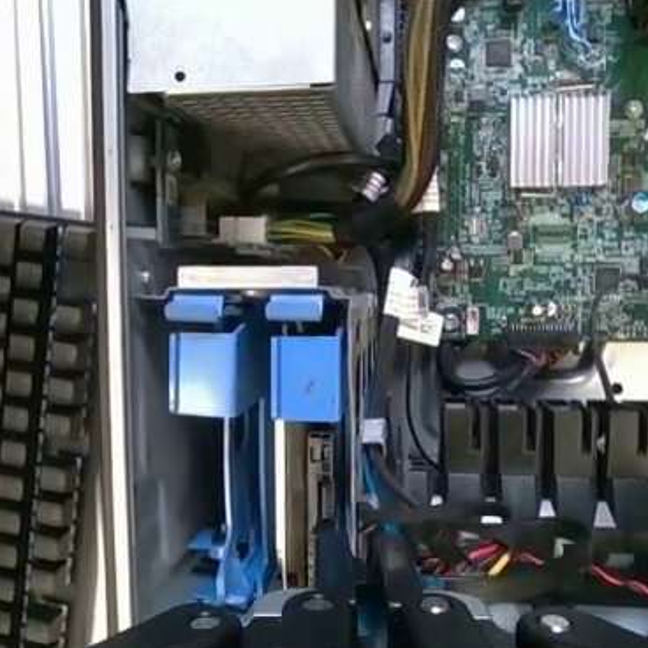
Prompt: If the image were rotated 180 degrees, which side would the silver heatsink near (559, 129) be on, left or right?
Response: Left

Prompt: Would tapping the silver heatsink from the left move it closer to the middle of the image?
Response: No

